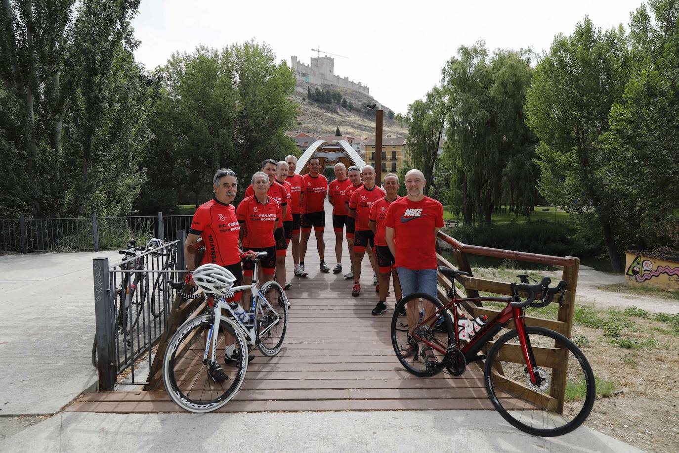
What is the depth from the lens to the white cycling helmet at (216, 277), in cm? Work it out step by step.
Opposite edges: (192, 278), (236, 278)
True size across the view ≈ 33.0 cm
Size in pixels = 236 - 192 = 44 px
Focal length ≈ 420 px
Distance from the camera = focal length × true size / size in pixels = 420 × 33.0 / 44 = 315.0 cm
